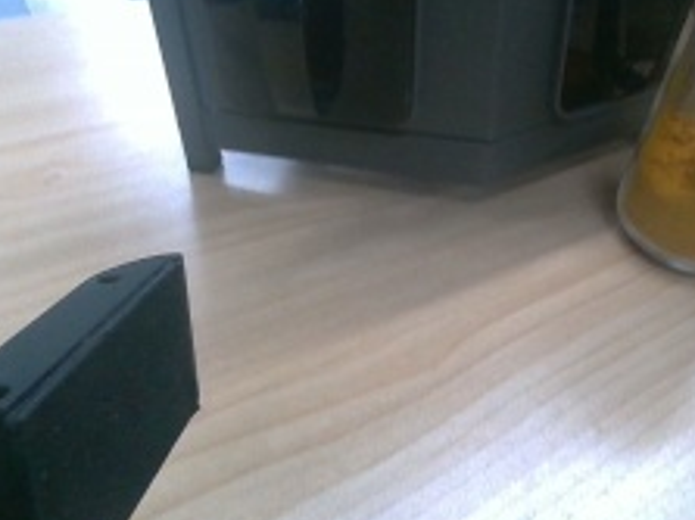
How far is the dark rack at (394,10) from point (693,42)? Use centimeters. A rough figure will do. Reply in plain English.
Measured in 3D, the distance from the dark rack at (394,10) to point (693,42) is 11 centimeters.

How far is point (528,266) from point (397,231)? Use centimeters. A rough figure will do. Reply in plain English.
Measured in 3D, the distance from point (528,266) to point (397,231) is 6 centimeters.

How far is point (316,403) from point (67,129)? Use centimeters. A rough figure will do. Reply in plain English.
Measured in 3D, the distance from point (316,403) to point (67,129) is 21 centimeters.

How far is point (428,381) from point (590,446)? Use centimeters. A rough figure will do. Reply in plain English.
Measured in 3D, the distance from point (428,381) to point (590,446) is 6 centimeters.

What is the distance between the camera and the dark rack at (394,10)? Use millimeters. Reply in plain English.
In camera coordinates, the dark rack at (394,10) has a depth of 238 millimeters.

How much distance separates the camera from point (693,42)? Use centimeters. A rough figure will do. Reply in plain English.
The distance between the lens and point (693,42) is 22 centimeters.

